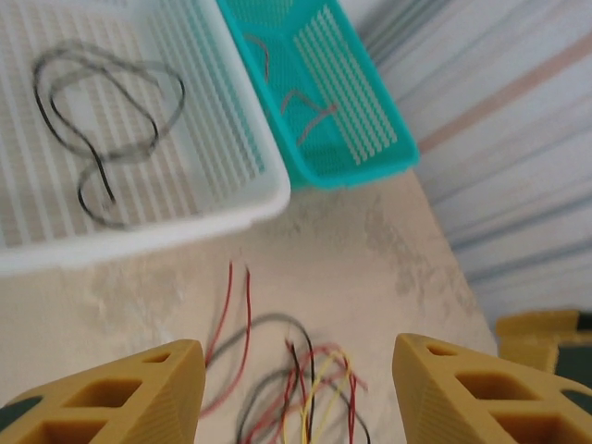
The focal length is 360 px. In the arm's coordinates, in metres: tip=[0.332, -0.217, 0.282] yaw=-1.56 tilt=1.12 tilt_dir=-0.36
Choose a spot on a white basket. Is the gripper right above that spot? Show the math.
White basket: at (215, 178)
Going straight down, the gripper lands at: (92, 405)
Error right in the image ≈ 0.057 m
Error up in the image ≈ 0.222 m
Image right, in the arm's axes = (cos(yaw), sin(yaw)) = (cos(-1.56), sin(-1.56)) = (0.011, -1.000)
Image up, in the arm's axes = (-sin(yaw), cos(yaw)) = (1.000, 0.011)
Move = error right × image right + error up × image up = 0.057 × (0.011, -1.000) + 0.222 × (1.000, 0.011) = (0.223, -0.055) m
Target = tip + move = (0.332, -0.217) + (0.223, -0.055) = (0.555, -0.272) m
Length of the move = √(0.223² + (-0.055)²) = 0.230 m
Lined up (within 0.02 m)? 0.230 ≥ 0.02, so no
